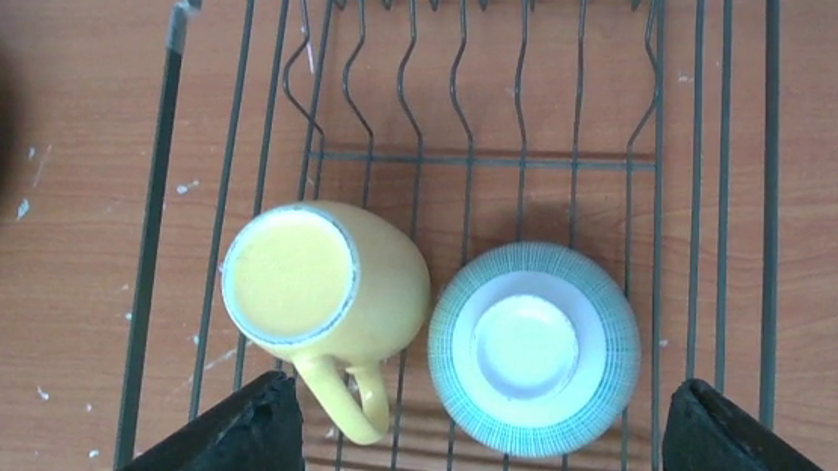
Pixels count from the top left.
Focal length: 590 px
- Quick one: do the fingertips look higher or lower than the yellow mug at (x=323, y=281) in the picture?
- Lower.
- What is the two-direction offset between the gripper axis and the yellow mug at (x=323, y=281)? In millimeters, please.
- Left by 63 millimeters, down by 64 millimeters.
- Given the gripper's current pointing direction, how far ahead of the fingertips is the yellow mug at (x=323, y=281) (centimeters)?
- 12.0 centimeters.
